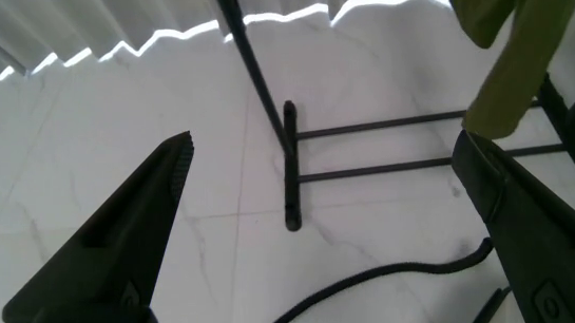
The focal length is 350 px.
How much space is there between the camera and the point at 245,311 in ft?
2.630

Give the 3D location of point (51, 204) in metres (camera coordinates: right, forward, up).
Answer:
(-0.730, 1.073, -0.132)

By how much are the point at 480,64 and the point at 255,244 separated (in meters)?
0.850

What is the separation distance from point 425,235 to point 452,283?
0.371ft

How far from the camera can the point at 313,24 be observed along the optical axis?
4.147 ft

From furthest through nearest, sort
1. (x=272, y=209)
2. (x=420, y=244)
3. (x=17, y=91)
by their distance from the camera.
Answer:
1. (x=17, y=91)
2. (x=272, y=209)
3. (x=420, y=244)

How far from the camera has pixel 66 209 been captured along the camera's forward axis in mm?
1052

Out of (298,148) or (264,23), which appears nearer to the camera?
(298,148)

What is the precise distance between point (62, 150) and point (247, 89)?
2.190 ft

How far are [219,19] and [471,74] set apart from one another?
87.9 cm

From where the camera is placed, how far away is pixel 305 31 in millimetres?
1258

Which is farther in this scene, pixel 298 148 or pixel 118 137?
pixel 118 137

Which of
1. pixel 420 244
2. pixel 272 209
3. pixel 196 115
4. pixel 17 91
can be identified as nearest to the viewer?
pixel 420 244

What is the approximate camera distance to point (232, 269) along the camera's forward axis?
2.817 feet

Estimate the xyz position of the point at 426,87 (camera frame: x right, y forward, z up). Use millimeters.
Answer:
(420, 1018, 224)

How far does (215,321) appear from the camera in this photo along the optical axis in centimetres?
80.4

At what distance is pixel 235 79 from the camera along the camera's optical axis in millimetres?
1204

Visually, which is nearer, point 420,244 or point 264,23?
point 420,244

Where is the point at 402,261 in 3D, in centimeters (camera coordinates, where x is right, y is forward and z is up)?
(26.3, 78.4, -22.7)

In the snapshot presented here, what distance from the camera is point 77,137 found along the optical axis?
47.45 inches

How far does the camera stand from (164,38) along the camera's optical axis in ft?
4.560

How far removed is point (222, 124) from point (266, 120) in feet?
0.487

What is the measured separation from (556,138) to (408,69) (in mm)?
440
